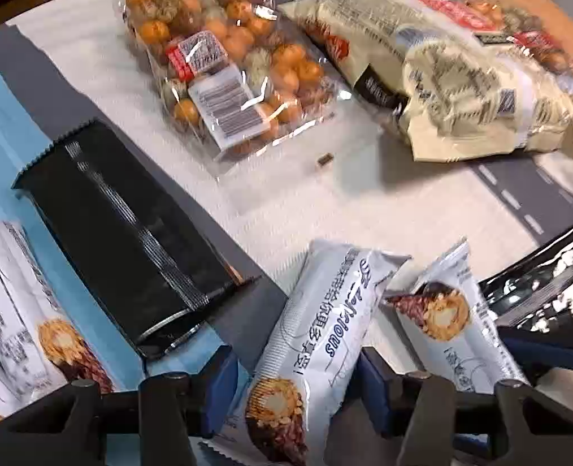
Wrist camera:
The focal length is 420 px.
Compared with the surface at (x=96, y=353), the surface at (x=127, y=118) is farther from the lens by sixty-two millimetres.
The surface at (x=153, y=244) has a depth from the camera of one hundred sixty-nine millimetres.
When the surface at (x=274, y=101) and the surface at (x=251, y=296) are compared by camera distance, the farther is the surface at (x=274, y=101).
